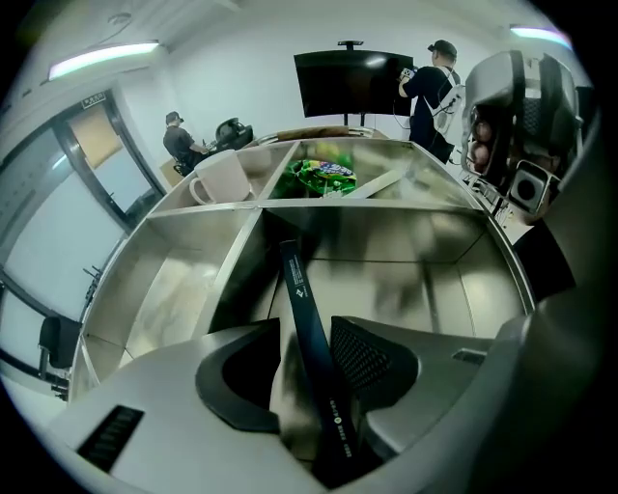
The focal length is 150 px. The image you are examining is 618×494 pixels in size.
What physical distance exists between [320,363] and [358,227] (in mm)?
117

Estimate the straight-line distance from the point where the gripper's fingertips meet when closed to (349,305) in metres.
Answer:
0.041

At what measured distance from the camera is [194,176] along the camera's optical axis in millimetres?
253

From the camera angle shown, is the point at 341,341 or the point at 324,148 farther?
the point at 324,148

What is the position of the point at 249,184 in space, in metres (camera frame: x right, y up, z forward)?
(-0.129, 0.130, 0.298)

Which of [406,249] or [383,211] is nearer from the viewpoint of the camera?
[383,211]

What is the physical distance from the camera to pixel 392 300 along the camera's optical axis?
0.129 m

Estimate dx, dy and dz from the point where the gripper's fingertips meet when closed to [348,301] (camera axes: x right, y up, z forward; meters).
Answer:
(0.032, -0.004, 0.026)

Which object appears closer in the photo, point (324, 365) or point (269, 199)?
point (324, 365)

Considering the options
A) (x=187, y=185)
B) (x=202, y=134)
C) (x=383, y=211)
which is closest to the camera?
(x=383, y=211)

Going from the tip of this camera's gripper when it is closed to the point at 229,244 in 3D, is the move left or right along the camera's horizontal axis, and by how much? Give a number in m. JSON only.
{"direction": "left", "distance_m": 0.113}

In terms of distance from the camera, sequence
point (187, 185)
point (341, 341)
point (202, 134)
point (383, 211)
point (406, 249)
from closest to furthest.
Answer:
1. point (341, 341)
2. point (383, 211)
3. point (406, 249)
4. point (187, 185)
5. point (202, 134)

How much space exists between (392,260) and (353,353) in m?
0.117

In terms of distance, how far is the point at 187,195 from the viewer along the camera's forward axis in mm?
245

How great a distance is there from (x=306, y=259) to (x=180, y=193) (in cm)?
28.6

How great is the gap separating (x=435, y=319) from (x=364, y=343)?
0.112 metres

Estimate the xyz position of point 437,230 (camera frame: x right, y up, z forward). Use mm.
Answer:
(125, 13, 113)

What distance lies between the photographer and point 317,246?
0.155 meters

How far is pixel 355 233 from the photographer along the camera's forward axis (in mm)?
134

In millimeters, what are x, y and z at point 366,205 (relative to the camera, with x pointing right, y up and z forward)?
(47, 31, 112)

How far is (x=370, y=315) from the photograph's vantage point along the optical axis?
4.98 inches

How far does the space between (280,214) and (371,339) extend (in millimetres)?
116

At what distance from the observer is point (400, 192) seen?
25.5 centimetres

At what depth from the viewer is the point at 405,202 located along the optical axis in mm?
108

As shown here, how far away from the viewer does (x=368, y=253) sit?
15.1 cm

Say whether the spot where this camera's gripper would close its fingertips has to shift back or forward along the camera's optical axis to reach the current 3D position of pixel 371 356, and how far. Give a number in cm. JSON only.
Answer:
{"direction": "back", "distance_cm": 5.4}

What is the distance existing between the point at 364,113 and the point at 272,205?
8.032 ft
